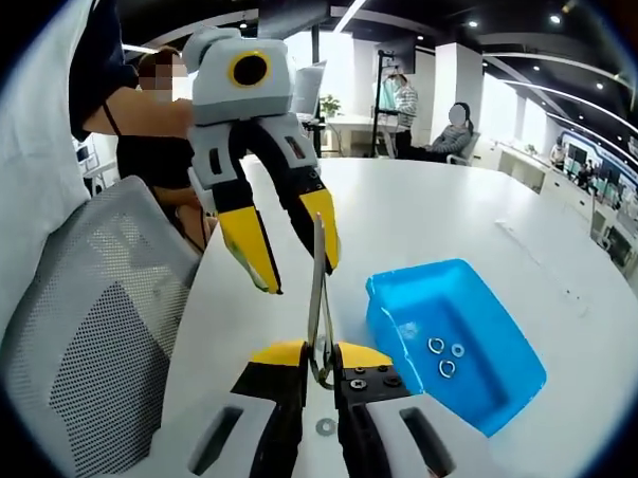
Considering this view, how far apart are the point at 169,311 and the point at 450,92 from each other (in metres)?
4.611

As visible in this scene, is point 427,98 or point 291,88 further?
point 427,98

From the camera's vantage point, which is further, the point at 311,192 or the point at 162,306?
the point at 162,306

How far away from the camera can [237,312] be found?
0.219m

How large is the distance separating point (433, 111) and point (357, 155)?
237.3 cm

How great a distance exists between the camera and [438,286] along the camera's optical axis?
0.216 metres

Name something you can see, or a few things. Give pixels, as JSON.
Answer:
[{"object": "grey mesh chair", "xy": [90, 333]}]

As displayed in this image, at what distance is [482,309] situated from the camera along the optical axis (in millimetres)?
171

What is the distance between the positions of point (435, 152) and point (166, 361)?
244.5 centimetres

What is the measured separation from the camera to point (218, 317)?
0.693 feet

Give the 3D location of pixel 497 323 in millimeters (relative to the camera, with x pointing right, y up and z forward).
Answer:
(168, -79, 150)

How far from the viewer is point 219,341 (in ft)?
0.616

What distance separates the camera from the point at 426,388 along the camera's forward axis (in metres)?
0.143

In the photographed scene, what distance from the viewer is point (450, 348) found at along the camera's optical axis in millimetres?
173

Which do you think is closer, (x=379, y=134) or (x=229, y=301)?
(x=229, y=301)

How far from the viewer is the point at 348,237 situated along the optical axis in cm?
33.5

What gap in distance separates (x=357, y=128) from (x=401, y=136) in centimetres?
62.0

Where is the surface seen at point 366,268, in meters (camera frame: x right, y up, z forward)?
(0.060, -0.037, 0.278)
